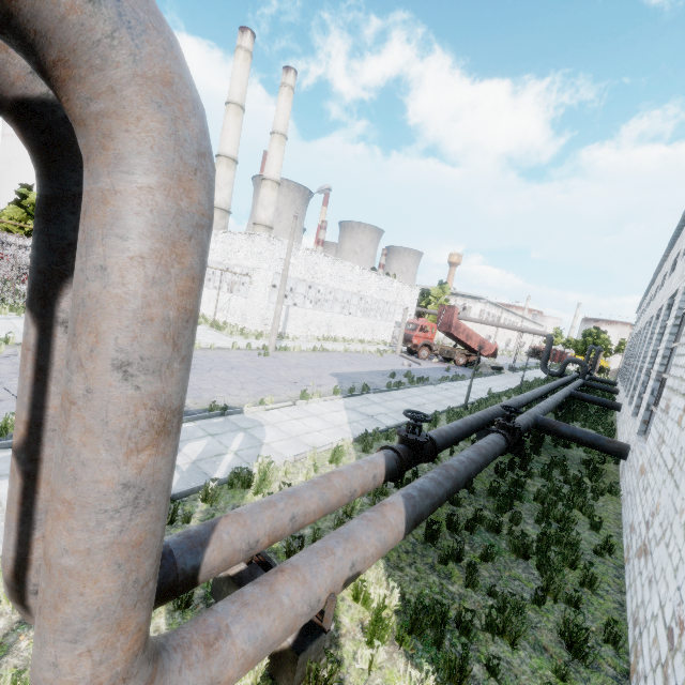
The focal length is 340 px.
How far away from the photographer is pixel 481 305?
2539 inches

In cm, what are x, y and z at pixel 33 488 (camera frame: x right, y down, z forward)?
(-211, 100, 235)

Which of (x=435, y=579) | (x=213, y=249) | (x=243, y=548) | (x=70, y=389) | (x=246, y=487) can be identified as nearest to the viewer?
(x=70, y=389)

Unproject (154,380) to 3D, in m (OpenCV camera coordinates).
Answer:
(-0.93, 0.19, 1.69)

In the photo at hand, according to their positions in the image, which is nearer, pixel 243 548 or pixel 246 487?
pixel 243 548

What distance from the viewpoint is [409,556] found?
5.97 m

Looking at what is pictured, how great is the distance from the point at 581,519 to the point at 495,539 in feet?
10.8

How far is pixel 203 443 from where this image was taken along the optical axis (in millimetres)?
8391

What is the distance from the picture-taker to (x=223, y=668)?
2643mm

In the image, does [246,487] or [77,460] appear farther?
[246,487]

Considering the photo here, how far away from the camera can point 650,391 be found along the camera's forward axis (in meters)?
11.1

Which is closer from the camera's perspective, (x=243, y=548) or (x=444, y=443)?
(x=243, y=548)

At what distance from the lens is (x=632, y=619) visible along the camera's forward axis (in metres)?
5.32

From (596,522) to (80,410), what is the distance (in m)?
10.5

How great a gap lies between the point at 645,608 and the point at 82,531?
6.93 metres

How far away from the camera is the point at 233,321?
28562 millimetres

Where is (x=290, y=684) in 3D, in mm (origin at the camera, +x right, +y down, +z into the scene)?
(-532, 3506, 3512)

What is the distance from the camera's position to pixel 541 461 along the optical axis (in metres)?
12.1

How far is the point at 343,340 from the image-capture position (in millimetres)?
34719

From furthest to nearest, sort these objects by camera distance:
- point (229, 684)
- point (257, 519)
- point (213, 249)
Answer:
point (213, 249), point (257, 519), point (229, 684)

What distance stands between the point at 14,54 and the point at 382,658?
20.3ft

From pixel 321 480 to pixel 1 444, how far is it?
628 centimetres

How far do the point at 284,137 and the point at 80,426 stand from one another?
54248mm
